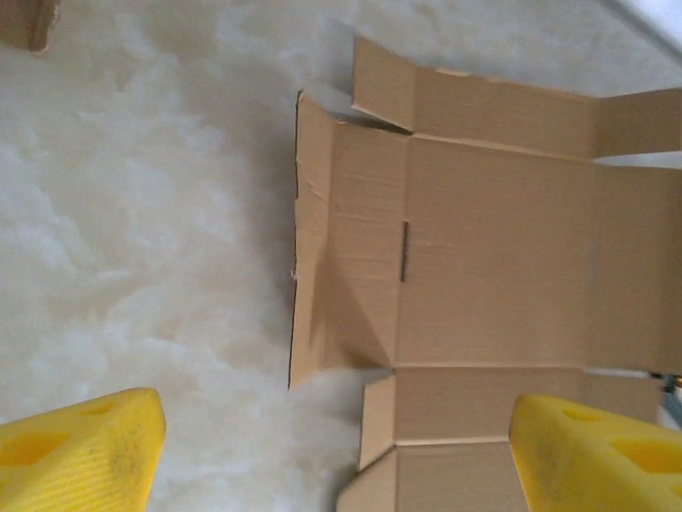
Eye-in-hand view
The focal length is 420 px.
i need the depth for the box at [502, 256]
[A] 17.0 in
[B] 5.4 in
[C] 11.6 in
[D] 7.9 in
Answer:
C
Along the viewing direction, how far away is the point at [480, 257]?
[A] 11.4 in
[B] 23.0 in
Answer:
A
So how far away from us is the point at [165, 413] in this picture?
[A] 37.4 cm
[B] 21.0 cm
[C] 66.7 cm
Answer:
B
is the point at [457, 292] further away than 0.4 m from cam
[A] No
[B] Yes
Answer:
A
